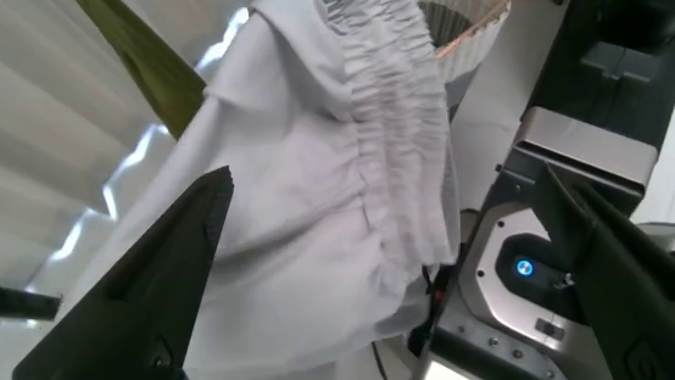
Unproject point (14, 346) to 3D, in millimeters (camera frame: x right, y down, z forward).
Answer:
(-1070, 519, 1339)

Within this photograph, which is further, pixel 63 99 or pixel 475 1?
pixel 63 99

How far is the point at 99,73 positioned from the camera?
4.298 feet

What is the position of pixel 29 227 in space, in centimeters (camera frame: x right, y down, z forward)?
(-100.5, 12.2, 132.0)

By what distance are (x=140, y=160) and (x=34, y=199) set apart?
358 mm

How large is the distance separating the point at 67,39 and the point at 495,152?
1335 mm

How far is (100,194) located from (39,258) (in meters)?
0.288

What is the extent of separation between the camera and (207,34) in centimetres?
161.9

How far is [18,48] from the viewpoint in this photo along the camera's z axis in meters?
1.101

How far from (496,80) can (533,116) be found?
981mm

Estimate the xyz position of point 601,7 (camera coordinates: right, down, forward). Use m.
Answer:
(0.341, -0.236, 0.493)

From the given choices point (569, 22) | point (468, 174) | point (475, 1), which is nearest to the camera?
point (569, 22)

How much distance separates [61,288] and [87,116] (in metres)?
0.596

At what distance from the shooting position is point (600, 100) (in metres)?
0.461

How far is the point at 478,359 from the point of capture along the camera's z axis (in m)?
0.404

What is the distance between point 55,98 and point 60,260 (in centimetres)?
57.4

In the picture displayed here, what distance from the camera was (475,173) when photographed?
122.8 cm

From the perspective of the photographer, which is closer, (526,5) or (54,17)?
(54,17)

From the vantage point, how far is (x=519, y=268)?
1.390 ft

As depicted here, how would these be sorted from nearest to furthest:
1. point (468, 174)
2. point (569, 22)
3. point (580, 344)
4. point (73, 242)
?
1. point (580, 344)
2. point (569, 22)
3. point (468, 174)
4. point (73, 242)

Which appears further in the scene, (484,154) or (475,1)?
(484,154)

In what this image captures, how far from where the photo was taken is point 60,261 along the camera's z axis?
1.422 m

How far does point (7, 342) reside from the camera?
1347 millimetres
